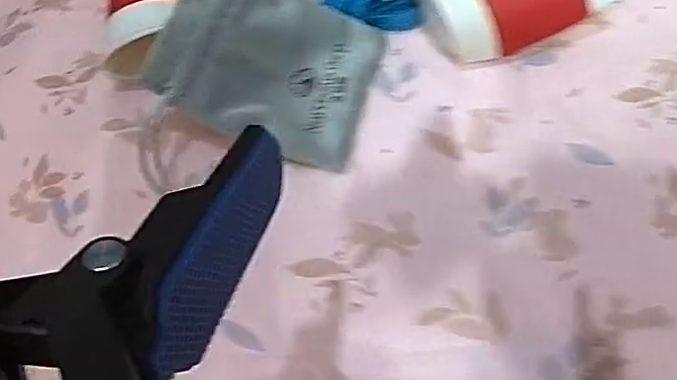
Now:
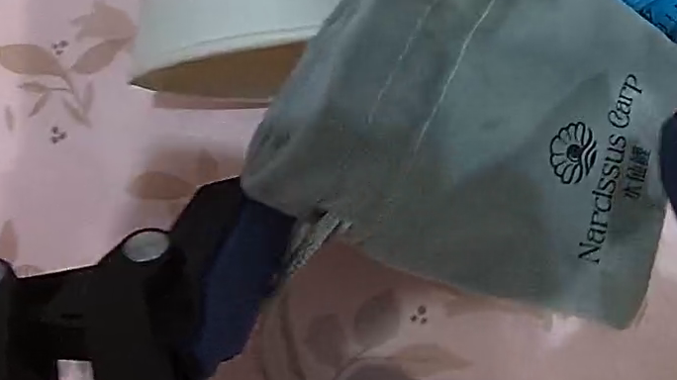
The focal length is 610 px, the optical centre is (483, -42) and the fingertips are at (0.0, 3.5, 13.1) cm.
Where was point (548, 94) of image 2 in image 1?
[277, 47]
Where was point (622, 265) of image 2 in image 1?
[332, 135]
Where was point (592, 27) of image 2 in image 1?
[301, 19]
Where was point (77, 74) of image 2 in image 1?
[78, 83]
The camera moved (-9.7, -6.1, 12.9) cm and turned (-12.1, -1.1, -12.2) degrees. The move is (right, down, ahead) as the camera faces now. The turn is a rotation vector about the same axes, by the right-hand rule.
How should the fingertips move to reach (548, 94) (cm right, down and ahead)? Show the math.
Match in image 1: (277, 47)
Lens distortion: too large to triangulate
Estimated depth ≈ 11.9 cm
Right of the camera = (x − centre x) × depth ÷ focal length = (548 − 483) × 11.9 ÷ 610 = 1.3 cm
Down from the camera = (y − centre y) × depth ÷ focal length = (94 − (-42)) × 11.9 ÷ 610 = 2.7 cm
Offset = (right, down, depth) − fingertips = (1.3, 2.7, 11.9) − (0.0, 3.5, 13.1) = (1.3, -0.8, -1.2) cm
Is that point where the fingertips would close? maybe
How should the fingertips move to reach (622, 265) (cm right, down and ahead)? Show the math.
Match in image 1: (332, 135)
Lens distortion: large, but it mostly cancels out here
With the camera's turn undone = (332, 135) rotated by (12.1, 1.1, 12.2) degrees = (330, -31)
Parallax in y = -31 − 265 = -296 px
Pixels from centre = -31 − (-42) = 11 px
Depth = (focal length × move down − pixels from centre × move ahead) ÷ parallax = (610 × (-6.1) − 11 × 12.9) ÷ (-296) = (-3721 − 141.9) ÷ (-296) = -3862.9 ÷ (-296) = 13.1 cm
Right of the camera ≈ 3.3 cm
Down from the camera ≈ 7.4 cm
Offset = (right, down, depth) − fingertips = (3.3, 7.4, 13.1) − (0.0, 3.5, 13.1) = (3.3, 3.9, 0.0) cm
Is that point where the fingertips would close? no
